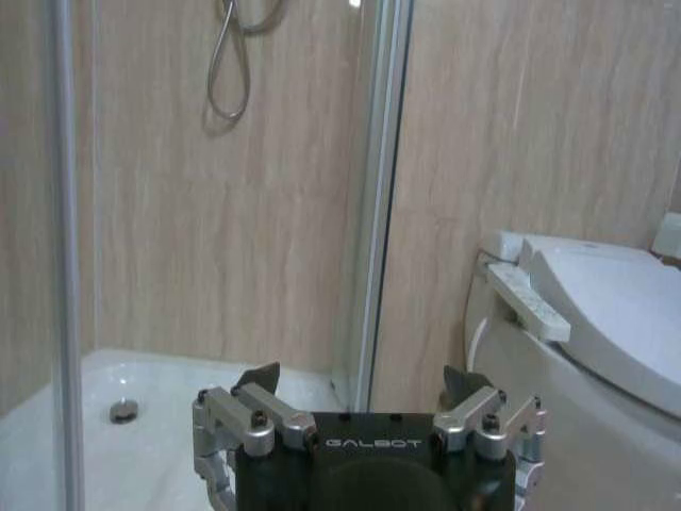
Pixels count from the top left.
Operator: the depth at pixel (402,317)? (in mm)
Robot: 1231 millimeters
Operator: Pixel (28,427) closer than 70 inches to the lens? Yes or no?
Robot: Yes
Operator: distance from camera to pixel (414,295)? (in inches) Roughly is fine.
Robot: 48 inches
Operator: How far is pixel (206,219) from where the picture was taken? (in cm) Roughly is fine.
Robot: 112 centimeters
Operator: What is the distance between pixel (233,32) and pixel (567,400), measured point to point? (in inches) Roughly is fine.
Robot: 46 inches
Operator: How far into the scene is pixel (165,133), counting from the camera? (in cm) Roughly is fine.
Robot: 108 centimeters
